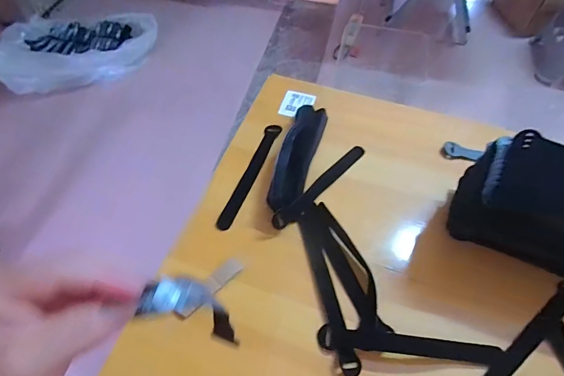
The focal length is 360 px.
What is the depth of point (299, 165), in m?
0.488
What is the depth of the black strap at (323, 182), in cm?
49.0
